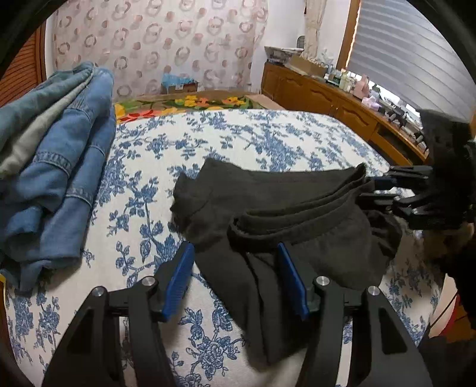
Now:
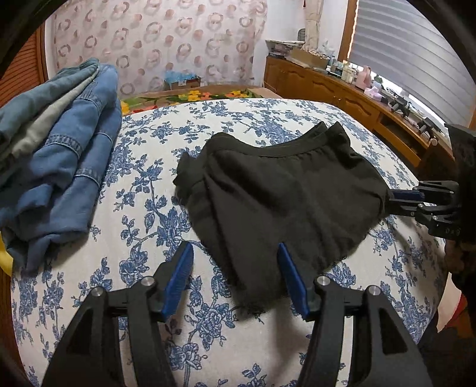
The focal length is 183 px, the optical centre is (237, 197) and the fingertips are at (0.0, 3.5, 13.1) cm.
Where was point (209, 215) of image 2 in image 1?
[209, 246]
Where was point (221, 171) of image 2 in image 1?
[222, 198]
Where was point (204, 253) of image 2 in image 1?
[204, 286]
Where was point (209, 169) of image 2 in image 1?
[208, 196]
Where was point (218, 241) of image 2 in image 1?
[218, 275]
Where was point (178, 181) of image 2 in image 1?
[175, 208]
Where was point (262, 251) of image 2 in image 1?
[264, 280]
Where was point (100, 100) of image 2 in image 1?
[92, 110]
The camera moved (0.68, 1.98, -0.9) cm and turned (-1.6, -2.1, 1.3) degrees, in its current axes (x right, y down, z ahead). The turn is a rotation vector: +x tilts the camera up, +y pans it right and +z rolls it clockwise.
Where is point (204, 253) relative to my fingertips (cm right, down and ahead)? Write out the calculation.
Same point in image 1: (204, 286)
Lens distortion: too large to triangulate
Estimated depth: about 13.2 cm
Right of the camera: about -2.4 cm
Down from the camera: about 4.2 cm
Offset = (right, down, depth) - fingertips = (-2.4, 4.2, 13.2) - (0.0, 3.5, 13.1) = (-2.4, 0.7, 0.1) cm
Between the fingers? maybe
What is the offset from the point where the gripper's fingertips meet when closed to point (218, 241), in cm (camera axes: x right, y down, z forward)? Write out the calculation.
Same point in image 1: (218, 275)
Lens distortion: too large to triangulate
Estimated depth: about 12.9 cm
Right of the camera = (x - centre x) * depth / focal length = (218 - 237) * 12.9 / 183 = -1.3 cm
Down from the camera = (y - centre y) * depth / focal length = (241 - 197) * 12.9 / 183 = 3.1 cm
Offset = (right, down, depth) - fingertips = (-1.3, 3.1, 12.9) - (0.0, 3.5, 13.1) = (-1.3, -0.4, -0.2) cm
Between the fingers? yes
